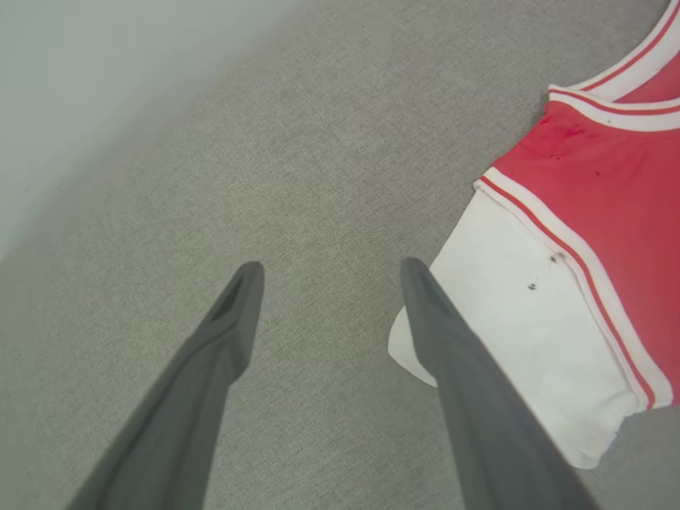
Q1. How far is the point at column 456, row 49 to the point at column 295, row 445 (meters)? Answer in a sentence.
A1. The 3D distance between the point at column 456, row 49 and the point at column 295, row 445 comes to 0.31 m.

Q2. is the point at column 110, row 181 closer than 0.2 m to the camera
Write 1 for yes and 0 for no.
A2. 0

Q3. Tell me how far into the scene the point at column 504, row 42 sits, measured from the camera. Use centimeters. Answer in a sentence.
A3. Relative to the camera, the point at column 504, row 42 sits at a depth of 26 cm.

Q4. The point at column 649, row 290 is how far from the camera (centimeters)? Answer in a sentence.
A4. Looking through the camera, the point at column 649, row 290 is about 20 cm away.

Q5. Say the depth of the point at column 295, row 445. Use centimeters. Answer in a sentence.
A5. In camera coordinates, the point at column 295, row 445 has a depth of 23 cm.

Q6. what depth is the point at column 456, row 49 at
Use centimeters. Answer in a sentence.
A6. Looking through the camera, the point at column 456, row 49 is about 26 cm away.

